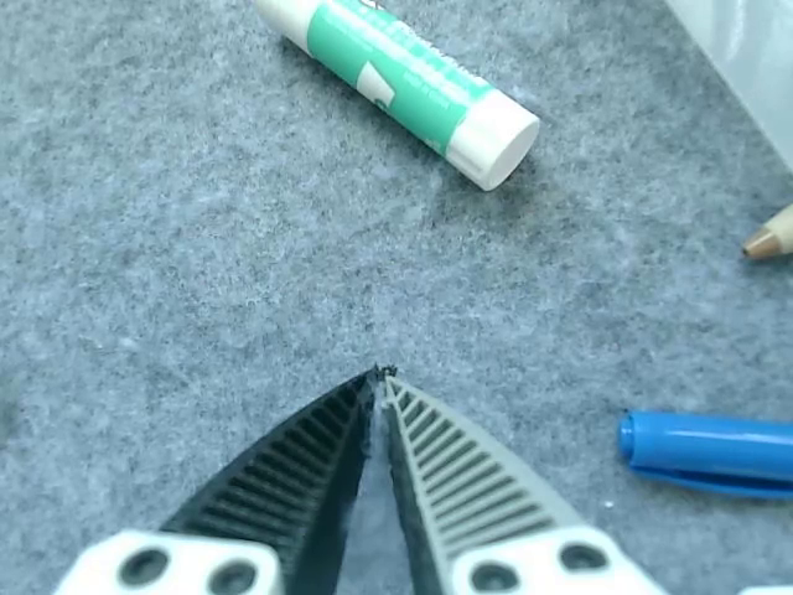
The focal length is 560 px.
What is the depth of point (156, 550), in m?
0.07
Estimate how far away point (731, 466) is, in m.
0.11
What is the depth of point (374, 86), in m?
0.14
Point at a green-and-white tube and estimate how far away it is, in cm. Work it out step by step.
Position in the image: (483, 133)
Opposite edges: (373, 101), (421, 39)
Apparent size = √((421 - 373)² + (101 - 39)²) = 78 px
Actual size ≈ 1.8 cm
Depth = focal length × actual size / apparent size = 560 × 1.8 / 78 = 12.9 cm
